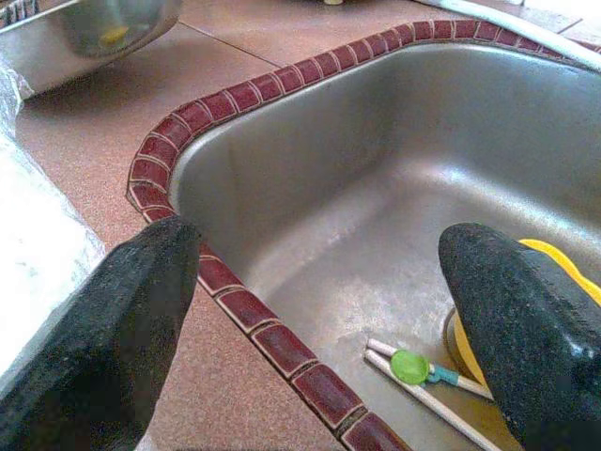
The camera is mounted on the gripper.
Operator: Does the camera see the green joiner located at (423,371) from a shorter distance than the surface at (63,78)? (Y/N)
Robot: N
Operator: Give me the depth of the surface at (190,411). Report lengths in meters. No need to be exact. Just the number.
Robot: 0.11
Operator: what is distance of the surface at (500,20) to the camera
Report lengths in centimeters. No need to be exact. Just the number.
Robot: 31
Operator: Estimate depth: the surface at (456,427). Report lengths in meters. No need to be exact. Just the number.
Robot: 0.24
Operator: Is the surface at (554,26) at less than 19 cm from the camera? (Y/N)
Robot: N
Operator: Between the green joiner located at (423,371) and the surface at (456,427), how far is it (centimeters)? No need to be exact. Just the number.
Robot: 4
